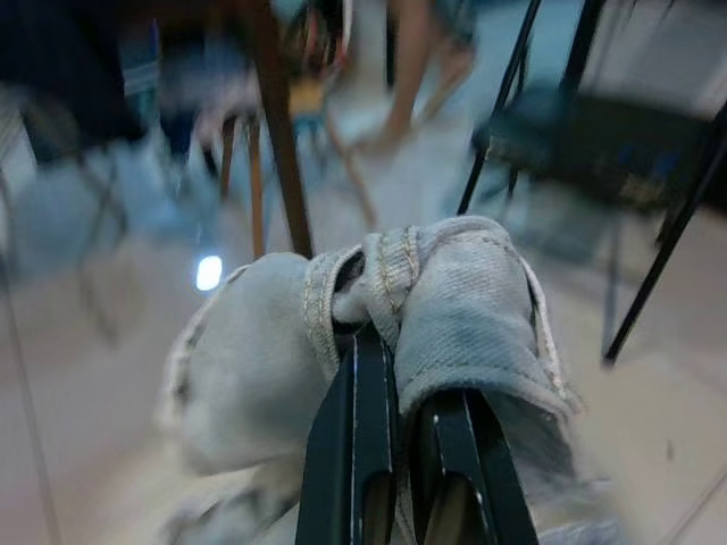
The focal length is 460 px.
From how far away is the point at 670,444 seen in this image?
84.2 centimetres

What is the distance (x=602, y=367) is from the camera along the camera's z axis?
947 millimetres

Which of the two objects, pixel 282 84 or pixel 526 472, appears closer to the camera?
pixel 526 472

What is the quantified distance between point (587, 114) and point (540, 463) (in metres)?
0.977

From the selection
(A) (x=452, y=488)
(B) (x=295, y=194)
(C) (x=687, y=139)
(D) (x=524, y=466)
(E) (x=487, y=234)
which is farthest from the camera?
(B) (x=295, y=194)

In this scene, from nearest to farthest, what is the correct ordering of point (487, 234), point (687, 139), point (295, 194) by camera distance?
point (487, 234) < point (687, 139) < point (295, 194)

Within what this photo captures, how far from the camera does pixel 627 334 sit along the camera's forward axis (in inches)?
35.27

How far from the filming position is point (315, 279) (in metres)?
0.138

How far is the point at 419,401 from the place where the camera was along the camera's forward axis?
7.5cm

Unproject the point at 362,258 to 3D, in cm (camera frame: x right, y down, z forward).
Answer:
(-0.1, -0.3, 11.9)

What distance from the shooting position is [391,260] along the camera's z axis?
0.359ft

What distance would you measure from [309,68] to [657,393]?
947 mm

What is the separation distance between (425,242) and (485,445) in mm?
53

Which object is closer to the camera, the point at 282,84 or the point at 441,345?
the point at 441,345

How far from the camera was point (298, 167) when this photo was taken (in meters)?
1.021

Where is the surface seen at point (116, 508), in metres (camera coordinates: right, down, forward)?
(-0.456, 0.432, 0.846)

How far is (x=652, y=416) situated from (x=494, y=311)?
97.0cm

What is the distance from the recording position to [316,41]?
0.974 metres

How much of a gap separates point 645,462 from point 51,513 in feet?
3.537

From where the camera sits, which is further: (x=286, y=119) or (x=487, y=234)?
(x=286, y=119)

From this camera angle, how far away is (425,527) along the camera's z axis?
0.073 m

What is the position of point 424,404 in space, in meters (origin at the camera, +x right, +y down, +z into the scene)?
(0.009, 0.021, 0.075)
